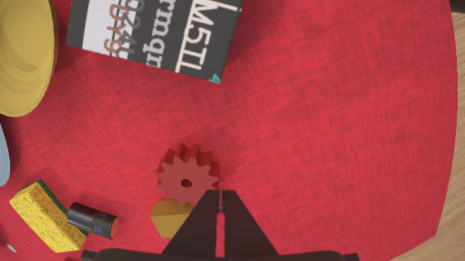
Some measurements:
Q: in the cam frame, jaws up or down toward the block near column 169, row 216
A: down
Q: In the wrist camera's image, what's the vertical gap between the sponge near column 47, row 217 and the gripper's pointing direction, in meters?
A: 0.073 down
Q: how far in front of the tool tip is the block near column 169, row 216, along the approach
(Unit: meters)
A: 0.023
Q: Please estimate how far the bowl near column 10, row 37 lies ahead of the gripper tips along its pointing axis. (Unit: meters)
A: 0.040
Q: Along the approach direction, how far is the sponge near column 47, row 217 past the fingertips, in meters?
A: 0.020
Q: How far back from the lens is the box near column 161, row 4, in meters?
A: 0.122
